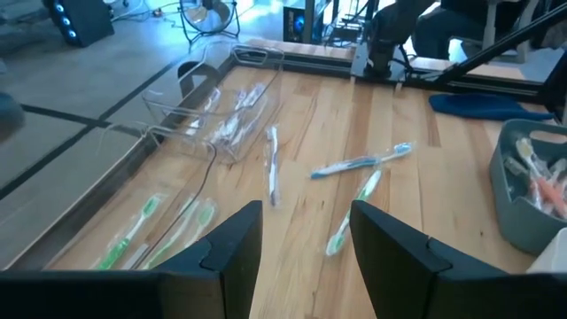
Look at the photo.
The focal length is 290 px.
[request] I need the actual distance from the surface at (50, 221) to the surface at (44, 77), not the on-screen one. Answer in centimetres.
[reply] About 322.9 centimetres apart.
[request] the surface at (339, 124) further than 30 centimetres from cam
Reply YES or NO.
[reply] YES
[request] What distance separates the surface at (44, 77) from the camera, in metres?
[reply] I'd estimate 2.741 metres.
